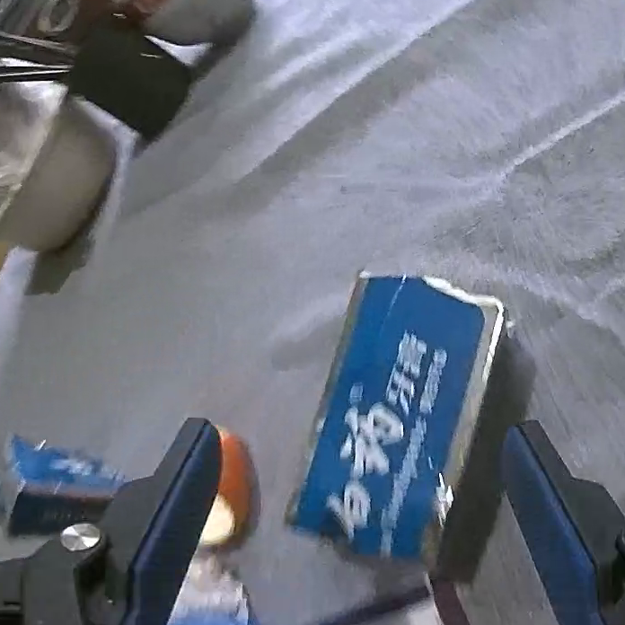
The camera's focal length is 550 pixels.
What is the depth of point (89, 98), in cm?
40.3
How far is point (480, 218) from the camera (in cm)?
21.3
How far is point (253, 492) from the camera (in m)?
0.224
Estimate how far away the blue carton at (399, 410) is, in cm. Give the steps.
Physical size ≈ 8.7 cm
Edges: (357, 552), (439, 279)
Apparent size = √((439 - 357)² + (552 - 279)²) = 285 px
Distance = focal length × physical size / apparent size = 550 × 8.7 / 285 = 16.8 cm
